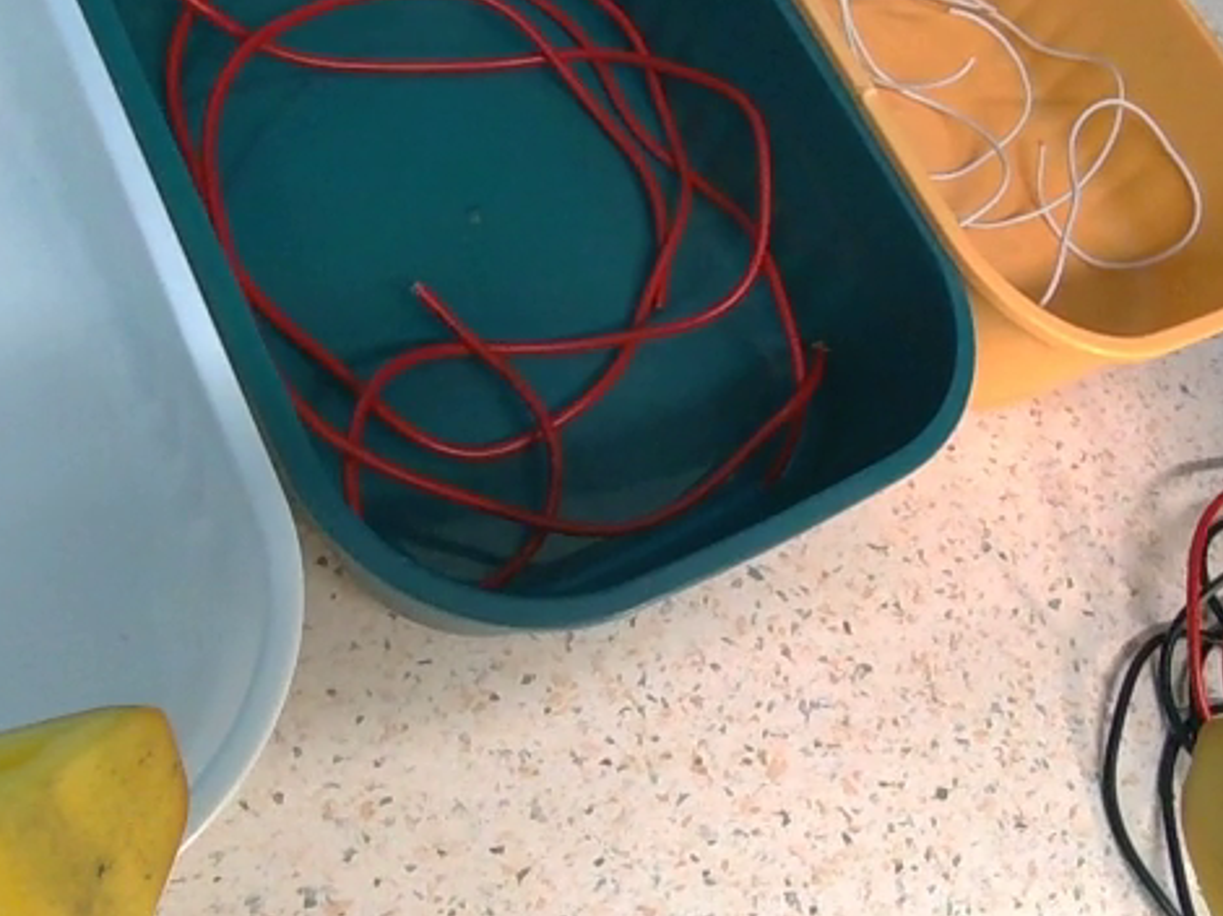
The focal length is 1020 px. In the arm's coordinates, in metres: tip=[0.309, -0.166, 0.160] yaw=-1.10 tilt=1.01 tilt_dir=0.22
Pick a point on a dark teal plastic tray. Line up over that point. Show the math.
Dark teal plastic tray: at (472, 186)
Where the gripper would land: (431, 862)
Gap right in the picture ≈ -0.011 m, ignoring height (the point only appears right of the landing spot because of the viewpoint)
Gap up in the picture ≈ 0.173 m
Picture right, in the arm's axes = (cos(yaw), sin(yaw)) = (cos(-1.10), sin(-1.10)) = (0.454, -0.891)
Picture up, in the arm's axes = (-sin(yaw), cos(yaw)) = (0.891, 0.454)
Move = gap right × picture right + gap up × picture up = -0.011 × (0.454, -0.891) + 0.173 × (0.891, 0.454) = (0.149, 0.088) m
New position = tip + move = (0.309, -0.166) + (0.149, 0.088) = (0.458, -0.078) m
Length of the move = √(0.149² + 0.088²) = 0.173 m
Already lined up (within 0.02 m)? 0.173 ≥ 0.02, so no
